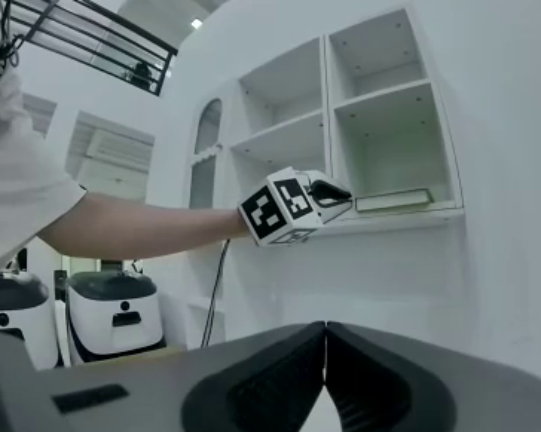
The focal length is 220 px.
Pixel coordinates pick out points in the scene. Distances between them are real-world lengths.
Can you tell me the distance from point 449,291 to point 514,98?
65.2 cm

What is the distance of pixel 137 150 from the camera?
286.0 centimetres

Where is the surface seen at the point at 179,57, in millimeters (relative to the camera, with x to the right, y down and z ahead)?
(-1178, -1873, 2379)

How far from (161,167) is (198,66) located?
3.214 feet

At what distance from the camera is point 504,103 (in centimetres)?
40.9

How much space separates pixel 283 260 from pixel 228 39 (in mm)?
1830

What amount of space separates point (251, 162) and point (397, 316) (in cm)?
78.2

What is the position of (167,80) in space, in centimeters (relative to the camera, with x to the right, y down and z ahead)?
(-130.1, -159.0, 245.4)

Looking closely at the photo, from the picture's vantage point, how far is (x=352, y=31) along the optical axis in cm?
57.0

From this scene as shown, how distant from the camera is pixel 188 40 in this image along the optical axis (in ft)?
7.74

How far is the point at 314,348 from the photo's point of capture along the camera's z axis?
9.5cm

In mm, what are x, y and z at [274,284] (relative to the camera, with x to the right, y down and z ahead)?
(10, 286, 929)

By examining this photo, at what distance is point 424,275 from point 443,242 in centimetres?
11.6

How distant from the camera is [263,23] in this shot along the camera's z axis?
4.316 feet

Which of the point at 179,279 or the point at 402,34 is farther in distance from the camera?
the point at 179,279

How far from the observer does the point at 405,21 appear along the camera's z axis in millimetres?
478

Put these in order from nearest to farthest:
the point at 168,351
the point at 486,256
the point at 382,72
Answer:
the point at 486,256, the point at 382,72, the point at 168,351

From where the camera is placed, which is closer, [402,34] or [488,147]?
[488,147]

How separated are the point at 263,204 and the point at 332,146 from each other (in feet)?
1.19

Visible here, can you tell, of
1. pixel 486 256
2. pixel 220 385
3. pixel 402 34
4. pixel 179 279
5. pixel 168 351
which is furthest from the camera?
pixel 179 279

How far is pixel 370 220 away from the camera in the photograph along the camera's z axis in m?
0.47

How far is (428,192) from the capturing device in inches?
14.94

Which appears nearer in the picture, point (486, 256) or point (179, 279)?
point (486, 256)
